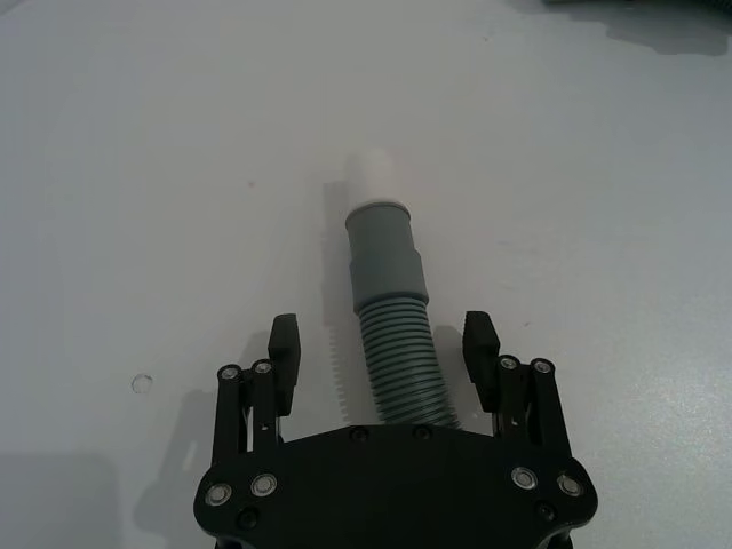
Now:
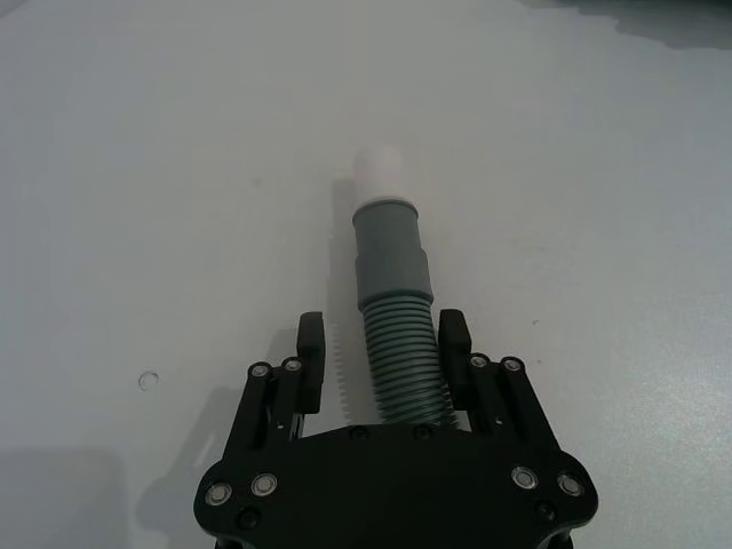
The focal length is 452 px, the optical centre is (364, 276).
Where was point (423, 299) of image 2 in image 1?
[419, 300]
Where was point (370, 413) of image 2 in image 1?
[369, 415]
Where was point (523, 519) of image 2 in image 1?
on the gripper
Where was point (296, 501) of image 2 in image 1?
on the gripper
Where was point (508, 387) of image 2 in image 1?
moved
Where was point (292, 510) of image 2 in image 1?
on the gripper
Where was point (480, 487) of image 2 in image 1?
on the gripper
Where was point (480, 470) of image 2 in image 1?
on the gripper
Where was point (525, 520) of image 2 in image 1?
on the gripper
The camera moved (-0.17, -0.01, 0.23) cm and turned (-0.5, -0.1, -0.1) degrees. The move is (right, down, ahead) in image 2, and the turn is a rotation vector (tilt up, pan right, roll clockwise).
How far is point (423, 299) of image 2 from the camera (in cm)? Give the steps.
In image 1: (419, 300)
Lens distortion: small
Corrected for the turn = (419, 300) rotated by (0.5, 0.1, 0.1) degrees = (420, 296)
Parallax in x = 420 - 423 = -3 px, too small to triangulate
Depth ≈ 17.0 cm
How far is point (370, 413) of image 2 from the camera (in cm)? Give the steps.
In image 1: (369, 415)
Lens distortion: small
Corrected for the turn = (369, 415) rotated by (0.5, 0.1, 0.1) degrees = (370, 411)
Parallax in y = 411 - 413 = -2 px, too small to triangulate
Depth ≈ 17.9 cm
